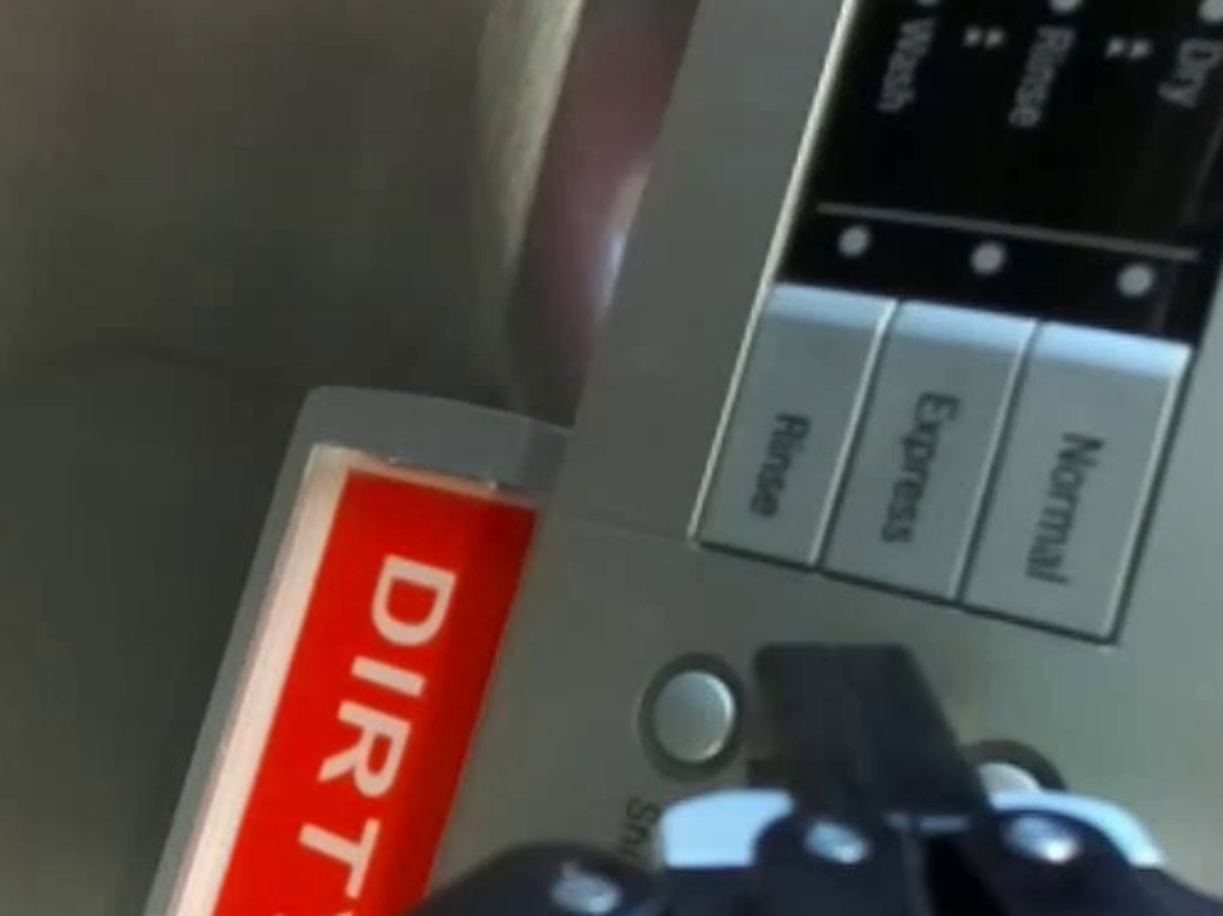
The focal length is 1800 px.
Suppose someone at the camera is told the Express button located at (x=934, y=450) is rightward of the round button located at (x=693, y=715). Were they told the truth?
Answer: Yes.
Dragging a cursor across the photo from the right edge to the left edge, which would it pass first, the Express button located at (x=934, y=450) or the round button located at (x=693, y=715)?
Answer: The Express button.
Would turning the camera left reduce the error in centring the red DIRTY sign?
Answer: Yes.
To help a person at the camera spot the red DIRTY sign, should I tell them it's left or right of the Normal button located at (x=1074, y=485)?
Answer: Left.
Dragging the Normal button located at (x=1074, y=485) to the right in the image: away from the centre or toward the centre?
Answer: Away from the centre.
